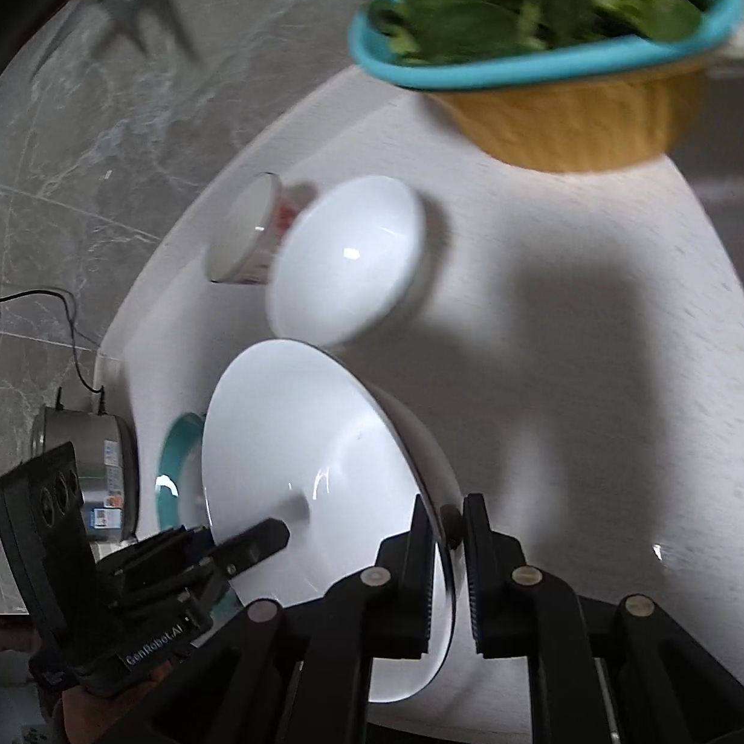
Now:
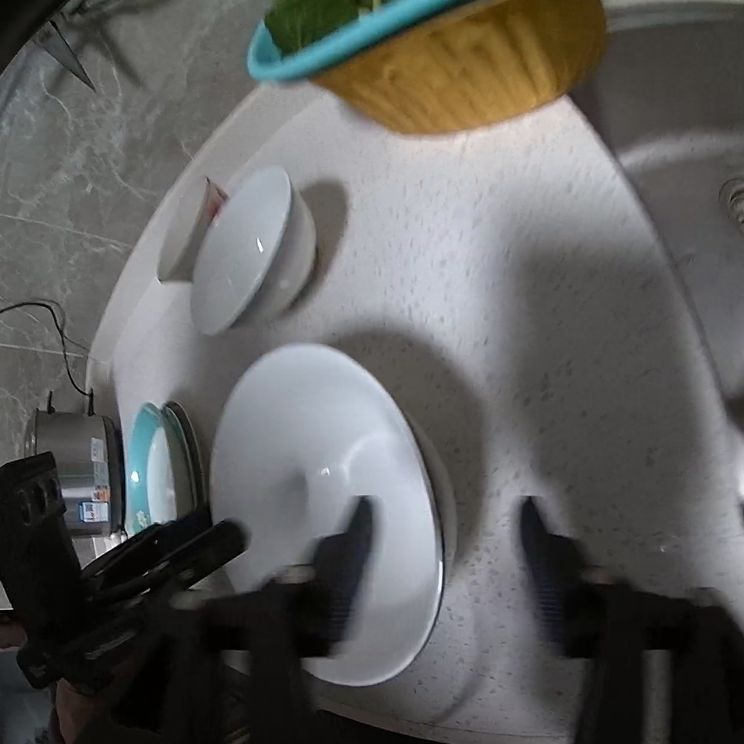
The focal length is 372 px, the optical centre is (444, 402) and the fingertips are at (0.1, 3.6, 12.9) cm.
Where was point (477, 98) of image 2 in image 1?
[605, 147]
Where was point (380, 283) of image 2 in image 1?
[500, 315]
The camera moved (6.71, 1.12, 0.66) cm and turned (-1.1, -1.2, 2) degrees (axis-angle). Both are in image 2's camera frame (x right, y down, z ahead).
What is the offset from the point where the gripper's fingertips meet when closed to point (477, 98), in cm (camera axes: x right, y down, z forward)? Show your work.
Same point in image 1: (605, 147)
Lens distortion: too large to triangulate
Estimated depth ≈ 14.1 cm
Right of the camera ≈ 1.7 cm
Down from the camera ≈ -15.5 cm
From the fingertips = (right, down, depth) - fingertips = (1.7, -15.5, 14.1) - (0.1, 3.6, 12.9) = (1.6, -19.1, 1.2) cm
Would closing now pinch that exact spot? no
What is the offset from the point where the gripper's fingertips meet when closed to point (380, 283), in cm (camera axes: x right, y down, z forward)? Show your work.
Same point in image 1: (500, 315)
Lens distortion: small
With the camera's turn undone = (500, 315) rotated by (1.1, 1.2, -2) degrees = (505, 305)
Parallax in x = 505 - 380 = 125 px
Pixels from centre = 505 - 444 = 61 px
Depth = (focal length × move right - pixels from centre × move ahead) / parallax = (372 × 6.71 - 61 × 0.66) / 125 = (2496.12 - 40.26) / 125 = 2455.86 / 125 = 19.6 cm
Right of the camera ≈ -3.6 cm
Down from the camera ≈ -6.7 cm
From the fingertips = (right, down, depth) - fingertips = (-3.6, -6.7, 19.6) - (0.1, 3.6, 12.9) = (-3.7, -10.3, 6.7) cm
Would closing now pinch that exact spot? no
